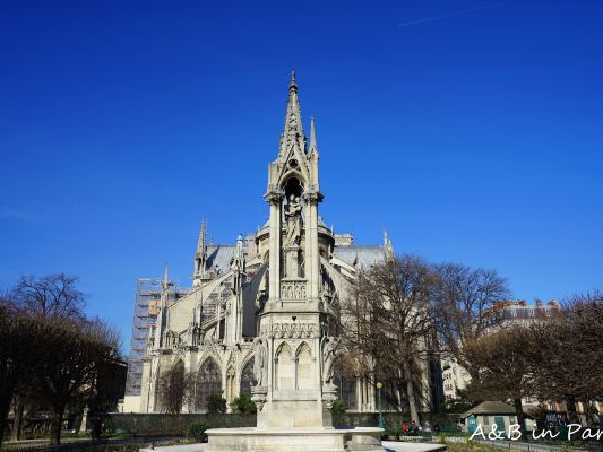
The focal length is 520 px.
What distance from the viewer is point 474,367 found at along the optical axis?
35.7m

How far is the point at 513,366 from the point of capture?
3204 cm

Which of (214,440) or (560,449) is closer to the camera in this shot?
(214,440)

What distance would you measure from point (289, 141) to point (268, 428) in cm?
864

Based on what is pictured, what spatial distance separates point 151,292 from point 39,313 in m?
42.6

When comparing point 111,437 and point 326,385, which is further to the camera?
point 111,437

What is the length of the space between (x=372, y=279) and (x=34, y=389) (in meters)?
23.2

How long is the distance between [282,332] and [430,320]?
24.7 m

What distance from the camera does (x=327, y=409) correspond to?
1363 centimetres

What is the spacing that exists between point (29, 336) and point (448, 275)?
2917 cm

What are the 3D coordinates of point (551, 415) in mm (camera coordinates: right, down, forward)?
(24542, 18613, 51077)

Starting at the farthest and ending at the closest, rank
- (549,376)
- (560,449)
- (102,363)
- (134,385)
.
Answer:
(134,385), (102,363), (549,376), (560,449)

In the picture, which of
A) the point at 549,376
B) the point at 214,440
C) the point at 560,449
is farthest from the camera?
the point at 549,376

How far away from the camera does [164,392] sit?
4259 cm

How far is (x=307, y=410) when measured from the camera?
44.2 feet

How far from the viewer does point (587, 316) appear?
2248 cm

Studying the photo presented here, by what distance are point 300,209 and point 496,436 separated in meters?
16.4

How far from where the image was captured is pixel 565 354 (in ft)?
80.2

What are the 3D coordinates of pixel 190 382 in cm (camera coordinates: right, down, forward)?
(-910, 1286, 4259)

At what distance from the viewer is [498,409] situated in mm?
31803

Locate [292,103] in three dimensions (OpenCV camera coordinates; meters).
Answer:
(-0.31, -4.13, 17.50)

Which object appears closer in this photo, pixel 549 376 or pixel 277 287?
pixel 277 287

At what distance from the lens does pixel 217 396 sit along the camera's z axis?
38789 mm
